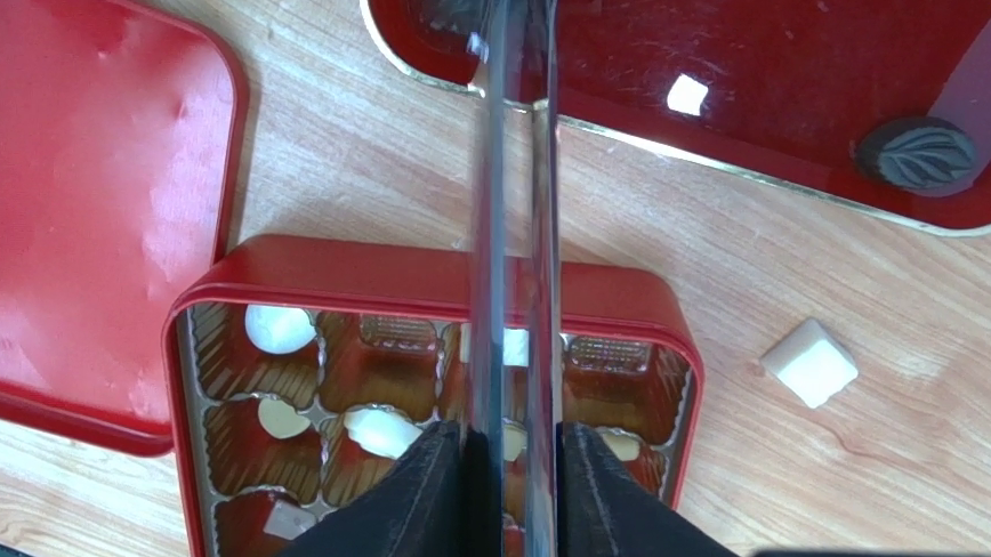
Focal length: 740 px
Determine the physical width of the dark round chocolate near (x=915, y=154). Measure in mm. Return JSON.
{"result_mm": 24}

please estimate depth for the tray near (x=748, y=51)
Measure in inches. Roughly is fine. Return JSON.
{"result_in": 10}

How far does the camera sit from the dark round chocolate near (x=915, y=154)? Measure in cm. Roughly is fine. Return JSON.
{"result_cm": 25}

